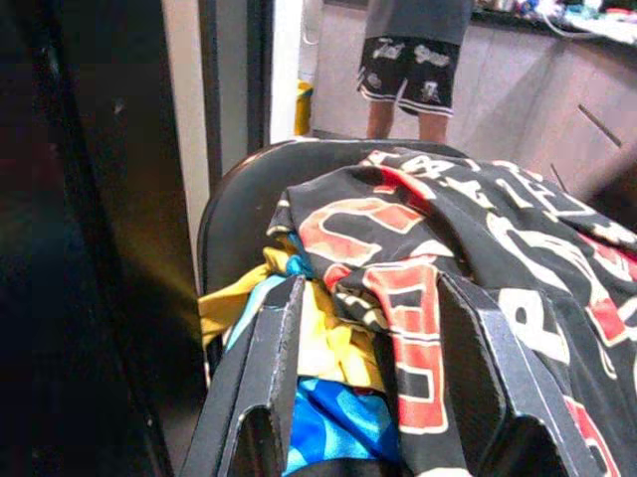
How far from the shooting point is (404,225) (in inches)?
9.77

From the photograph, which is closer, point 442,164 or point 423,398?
point 423,398

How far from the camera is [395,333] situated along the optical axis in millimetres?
182

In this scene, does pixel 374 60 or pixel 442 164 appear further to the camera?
pixel 374 60

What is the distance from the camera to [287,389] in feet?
0.262

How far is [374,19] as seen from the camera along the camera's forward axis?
108.0cm

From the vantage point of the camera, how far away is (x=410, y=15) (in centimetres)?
104.8

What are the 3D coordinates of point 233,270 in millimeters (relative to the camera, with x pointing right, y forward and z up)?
(-96, 442, -37)

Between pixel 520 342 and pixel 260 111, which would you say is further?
pixel 260 111

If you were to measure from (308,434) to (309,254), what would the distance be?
0.363ft

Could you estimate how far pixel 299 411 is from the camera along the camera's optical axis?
0.193 m

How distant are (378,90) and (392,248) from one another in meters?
1.023

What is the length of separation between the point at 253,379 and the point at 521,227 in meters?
0.235

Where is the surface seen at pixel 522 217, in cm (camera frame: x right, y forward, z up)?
(13.1, 26.5, 1.3)

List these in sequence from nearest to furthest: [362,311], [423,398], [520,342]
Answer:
[520,342] → [423,398] → [362,311]

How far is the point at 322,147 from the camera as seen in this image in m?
0.487

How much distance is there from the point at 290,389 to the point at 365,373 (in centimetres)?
11.9

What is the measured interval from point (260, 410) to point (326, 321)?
6.23 inches

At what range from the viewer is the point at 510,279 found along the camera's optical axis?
0.197m

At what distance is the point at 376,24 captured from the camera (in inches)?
42.58

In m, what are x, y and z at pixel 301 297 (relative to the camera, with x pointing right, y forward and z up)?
(-0.005, 0.105, -0.016)

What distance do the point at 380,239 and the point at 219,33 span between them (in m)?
0.697

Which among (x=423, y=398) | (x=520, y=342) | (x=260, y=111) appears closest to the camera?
(x=520, y=342)
